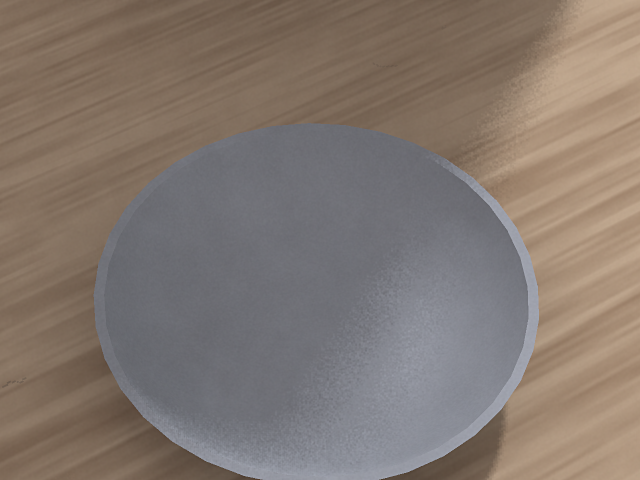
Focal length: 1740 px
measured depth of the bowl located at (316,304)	52.3 cm
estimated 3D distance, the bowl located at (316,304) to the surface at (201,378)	4.3 cm
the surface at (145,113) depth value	57.2 cm
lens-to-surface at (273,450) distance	48.6 cm
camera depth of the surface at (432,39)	59.6 cm
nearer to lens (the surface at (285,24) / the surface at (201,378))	the surface at (201,378)
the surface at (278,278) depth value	52.8 cm
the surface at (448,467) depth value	49.4 cm
